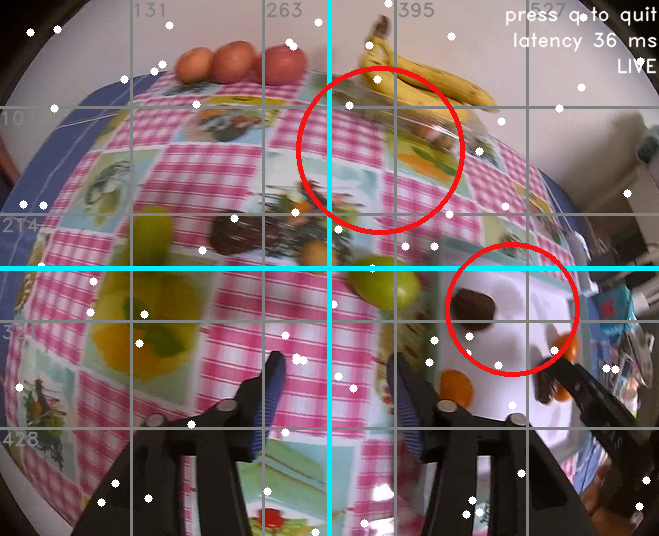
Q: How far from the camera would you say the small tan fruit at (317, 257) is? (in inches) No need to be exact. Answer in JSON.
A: {"estimate_in": 7}
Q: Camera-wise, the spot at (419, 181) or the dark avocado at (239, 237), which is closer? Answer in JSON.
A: {"estimate": "dark avocado at (239, 237)"}
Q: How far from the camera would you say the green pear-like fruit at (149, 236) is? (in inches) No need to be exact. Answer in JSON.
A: {"estimate_in": 6}
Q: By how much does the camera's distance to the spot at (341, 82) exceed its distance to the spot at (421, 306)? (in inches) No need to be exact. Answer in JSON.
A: {"estimate_in": 4}
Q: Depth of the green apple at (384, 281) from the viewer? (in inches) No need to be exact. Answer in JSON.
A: {"estimate_in": 7}
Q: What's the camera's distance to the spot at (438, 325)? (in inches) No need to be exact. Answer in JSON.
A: {"estimate_in": 7}
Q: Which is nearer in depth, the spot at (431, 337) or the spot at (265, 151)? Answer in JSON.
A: {"estimate": "spot at (431, 337)"}
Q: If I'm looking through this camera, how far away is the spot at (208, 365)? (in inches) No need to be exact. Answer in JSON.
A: {"estimate_in": 6}
